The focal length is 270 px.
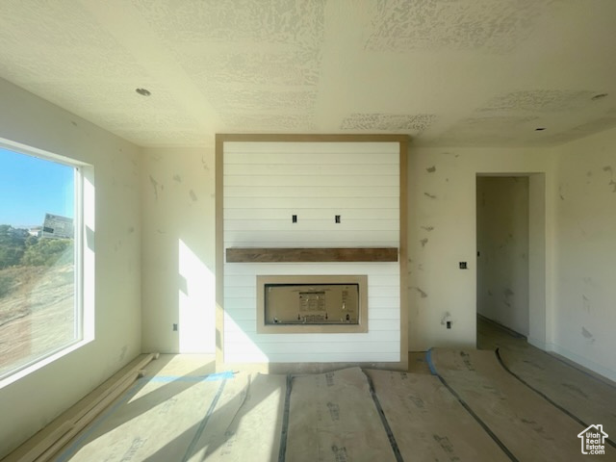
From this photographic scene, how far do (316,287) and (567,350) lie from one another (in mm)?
2994

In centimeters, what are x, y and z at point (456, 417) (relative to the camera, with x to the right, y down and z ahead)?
(115, 144, 207)

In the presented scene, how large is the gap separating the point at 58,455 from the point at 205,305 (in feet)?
5.28

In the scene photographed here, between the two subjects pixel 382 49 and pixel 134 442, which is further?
pixel 134 442

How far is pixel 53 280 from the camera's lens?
2.25 meters

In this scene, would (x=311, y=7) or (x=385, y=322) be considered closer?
(x=311, y=7)

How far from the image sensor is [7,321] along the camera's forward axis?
6.09 ft

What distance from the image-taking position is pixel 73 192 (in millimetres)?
2445

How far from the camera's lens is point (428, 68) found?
1599 millimetres

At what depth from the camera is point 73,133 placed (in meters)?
2.27

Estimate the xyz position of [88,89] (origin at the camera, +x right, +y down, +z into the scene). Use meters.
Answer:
(-1.54, -0.99, 1.87)

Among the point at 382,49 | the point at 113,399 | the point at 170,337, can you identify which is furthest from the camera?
the point at 170,337

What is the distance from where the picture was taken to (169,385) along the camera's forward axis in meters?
2.54

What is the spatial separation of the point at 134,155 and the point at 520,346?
17.2 feet

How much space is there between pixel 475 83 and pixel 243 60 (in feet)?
4.92

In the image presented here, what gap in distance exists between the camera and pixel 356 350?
2770 mm

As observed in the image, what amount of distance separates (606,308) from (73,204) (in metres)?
5.24

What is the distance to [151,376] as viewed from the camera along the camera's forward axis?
106 inches

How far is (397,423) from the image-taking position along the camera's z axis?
2006 mm

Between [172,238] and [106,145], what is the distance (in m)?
1.15

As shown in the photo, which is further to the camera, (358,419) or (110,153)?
(110,153)

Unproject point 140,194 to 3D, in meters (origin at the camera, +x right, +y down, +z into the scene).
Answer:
(-2.00, -0.43, 3.18)

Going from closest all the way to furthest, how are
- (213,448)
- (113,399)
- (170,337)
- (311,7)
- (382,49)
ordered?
(311,7), (382,49), (213,448), (113,399), (170,337)
